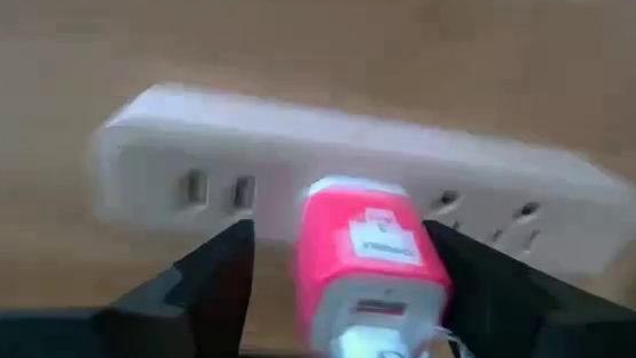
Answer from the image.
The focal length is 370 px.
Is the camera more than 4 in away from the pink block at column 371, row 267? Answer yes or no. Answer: No.
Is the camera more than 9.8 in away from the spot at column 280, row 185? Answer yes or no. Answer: No.
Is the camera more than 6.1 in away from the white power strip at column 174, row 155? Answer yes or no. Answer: No.
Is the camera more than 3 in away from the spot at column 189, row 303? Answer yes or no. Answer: No.
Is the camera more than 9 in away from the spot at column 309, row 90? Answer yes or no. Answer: No.
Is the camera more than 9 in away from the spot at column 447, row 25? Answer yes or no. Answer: No.
